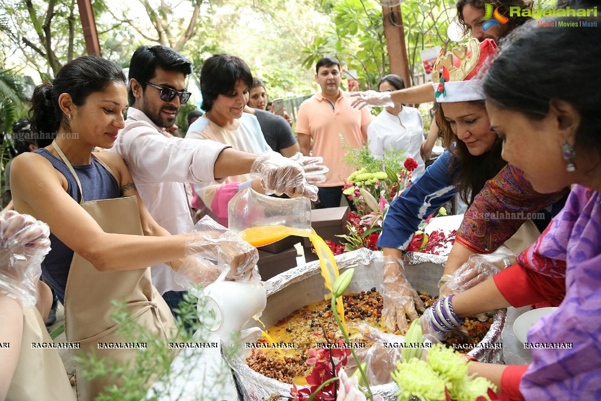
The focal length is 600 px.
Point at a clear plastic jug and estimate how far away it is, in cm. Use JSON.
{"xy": [268, 216], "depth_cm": 162.8}
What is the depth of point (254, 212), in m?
1.615
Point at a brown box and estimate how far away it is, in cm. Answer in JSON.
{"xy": [326, 227], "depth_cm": 264.2}
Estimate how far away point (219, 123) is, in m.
2.623
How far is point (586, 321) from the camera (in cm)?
109.0
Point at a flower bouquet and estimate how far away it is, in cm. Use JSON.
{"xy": [378, 200], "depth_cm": 223.3}
